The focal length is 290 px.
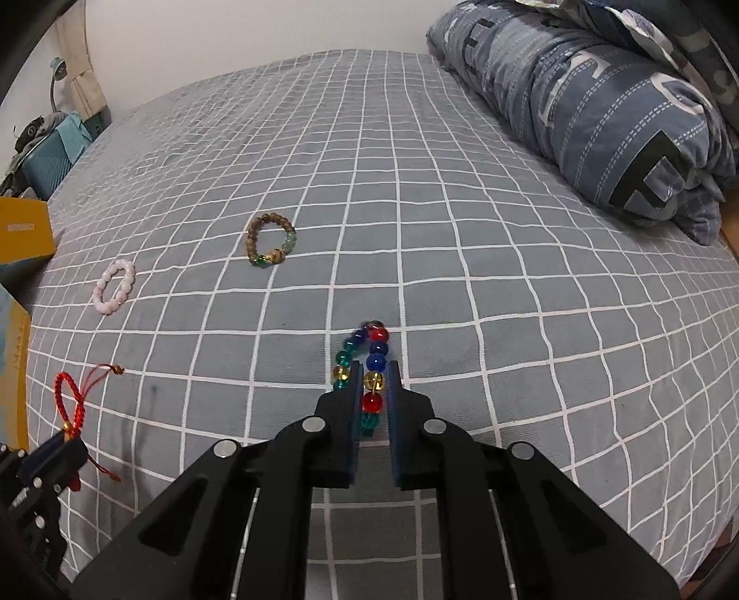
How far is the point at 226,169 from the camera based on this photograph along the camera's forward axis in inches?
13.66

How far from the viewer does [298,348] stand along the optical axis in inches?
6.99

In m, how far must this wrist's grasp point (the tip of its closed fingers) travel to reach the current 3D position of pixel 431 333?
0.063

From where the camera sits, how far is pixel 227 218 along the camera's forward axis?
0.266m

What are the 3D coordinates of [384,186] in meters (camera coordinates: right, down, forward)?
(0.007, -0.123, 0.288)

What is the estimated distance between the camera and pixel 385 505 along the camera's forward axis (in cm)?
12.4

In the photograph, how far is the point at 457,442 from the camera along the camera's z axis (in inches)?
2.58

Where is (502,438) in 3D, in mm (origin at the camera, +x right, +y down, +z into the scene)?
(72, 80, 140)

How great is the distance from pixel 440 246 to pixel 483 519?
0.208 metres

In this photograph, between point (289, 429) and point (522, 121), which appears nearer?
point (289, 429)

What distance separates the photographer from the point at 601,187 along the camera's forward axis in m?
0.250

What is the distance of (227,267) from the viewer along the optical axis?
0.720ft

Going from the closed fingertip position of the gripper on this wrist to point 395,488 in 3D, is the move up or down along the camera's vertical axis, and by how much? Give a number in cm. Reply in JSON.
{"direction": "down", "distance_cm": 6.5}

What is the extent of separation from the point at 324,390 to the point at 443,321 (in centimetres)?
8.8

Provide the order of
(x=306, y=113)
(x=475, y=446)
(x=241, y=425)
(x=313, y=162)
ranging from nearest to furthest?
(x=475, y=446) < (x=241, y=425) < (x=313, y=162) < (x=306, y=113)

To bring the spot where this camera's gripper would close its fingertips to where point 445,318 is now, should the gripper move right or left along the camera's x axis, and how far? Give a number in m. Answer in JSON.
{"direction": "right", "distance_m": 0.044}

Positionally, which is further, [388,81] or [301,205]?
[388,81]

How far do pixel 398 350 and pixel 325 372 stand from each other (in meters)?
0.047

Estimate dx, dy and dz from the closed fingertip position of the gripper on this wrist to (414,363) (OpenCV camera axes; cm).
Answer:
(2.1, 0.2, 4.1)

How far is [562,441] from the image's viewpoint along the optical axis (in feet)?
0.432

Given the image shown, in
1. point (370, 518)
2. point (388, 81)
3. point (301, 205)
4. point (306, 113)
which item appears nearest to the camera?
point (370, 518)

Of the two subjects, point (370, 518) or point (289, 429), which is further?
point (370, 518)

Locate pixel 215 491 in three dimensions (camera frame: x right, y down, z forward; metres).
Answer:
(-0.036, 0.042, 0.045)

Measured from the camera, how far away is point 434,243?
22.9 cm

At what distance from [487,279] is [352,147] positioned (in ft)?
0.931

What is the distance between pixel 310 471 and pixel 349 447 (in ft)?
0.041

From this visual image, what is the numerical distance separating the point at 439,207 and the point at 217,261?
21.5 cm
